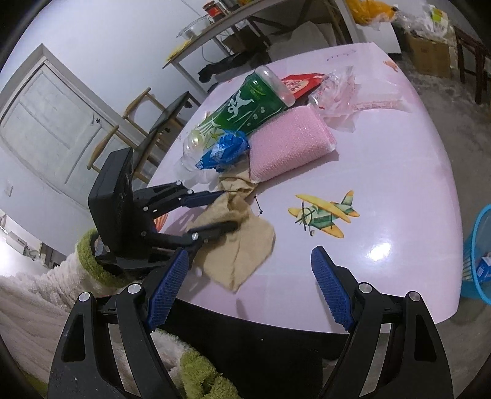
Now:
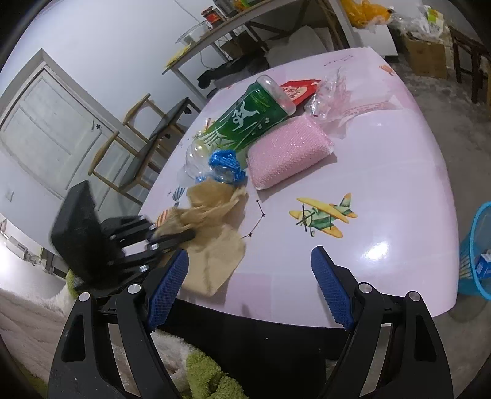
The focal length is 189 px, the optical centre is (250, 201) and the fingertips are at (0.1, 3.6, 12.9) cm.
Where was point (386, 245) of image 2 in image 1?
[388, 245]
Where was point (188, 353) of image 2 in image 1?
[182, 352]
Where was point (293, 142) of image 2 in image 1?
[292, 136]
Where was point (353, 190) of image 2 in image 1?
[355, 187]
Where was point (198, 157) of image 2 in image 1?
[194, 149]
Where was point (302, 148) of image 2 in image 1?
[301, 143]
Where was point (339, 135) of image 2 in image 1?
[343, 129]
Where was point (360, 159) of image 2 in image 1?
[364, 156]
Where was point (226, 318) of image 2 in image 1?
[223, 319]
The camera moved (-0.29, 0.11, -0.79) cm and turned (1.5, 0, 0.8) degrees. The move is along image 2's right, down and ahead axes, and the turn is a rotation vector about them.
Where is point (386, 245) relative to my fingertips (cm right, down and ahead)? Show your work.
Same point in image 1: (388, 245)
Lens distortion: too large to triangulate
Depth by eye ≈ 11.6 cm
Right of the camera ≈ 10.6 cm
Down from the camera ≈ 3.4 cm
From the fingertips = (right, down, depth) − fingertips = (10.6, 3.4, 11.6) − (0.1, 3.6, 12.9) = (10.5, -0.2, -1.3) cm
Between the fingers? no
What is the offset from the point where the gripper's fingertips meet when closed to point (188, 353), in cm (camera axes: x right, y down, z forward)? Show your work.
Same point in image 1: (182, 352)
Lens distortion: too large to triangulate
Depth by eye ≈ 17.7 cm
Right of the camera ≈ -8.2 cm
Down from the camera ≈ 20.0 cm
From the fingertips = (right, down, depth) − fingertips = (-8.2, 20.0, 17.7) − (0.1, 3.6, 12.9) = (-8.3, 16.4, 4.8) cm
Between the fingers? no
